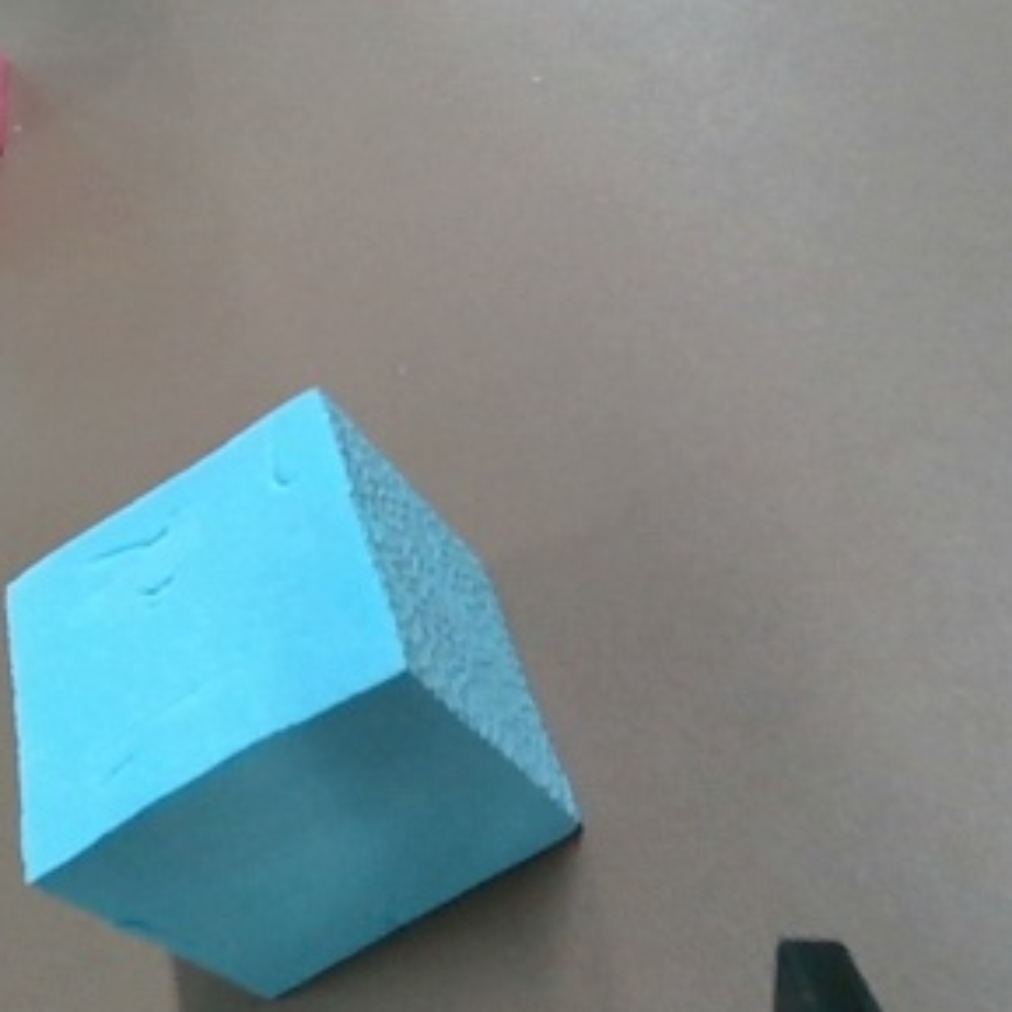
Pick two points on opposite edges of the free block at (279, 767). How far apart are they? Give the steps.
Real size ≈ 8.1 cm
Edges: (134, 503), (373, 939)
Size in pixels = √((373 - 134)² + (939 - 503)²) = 497 px
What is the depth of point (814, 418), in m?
0.246
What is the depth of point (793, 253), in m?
0.270
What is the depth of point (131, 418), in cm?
33.8
